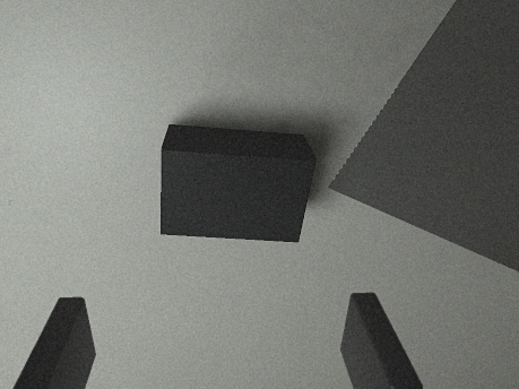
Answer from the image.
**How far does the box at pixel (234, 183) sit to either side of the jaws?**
0.3 inches right.

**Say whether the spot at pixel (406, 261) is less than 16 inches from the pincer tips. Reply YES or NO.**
YES.

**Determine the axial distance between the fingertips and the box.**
3.0 inches.

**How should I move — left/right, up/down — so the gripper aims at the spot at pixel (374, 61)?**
2.8 inches right; 1.9 inches up.

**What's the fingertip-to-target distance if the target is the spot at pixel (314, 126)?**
4.6 inches.

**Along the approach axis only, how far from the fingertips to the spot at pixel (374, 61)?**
4.1 inches.

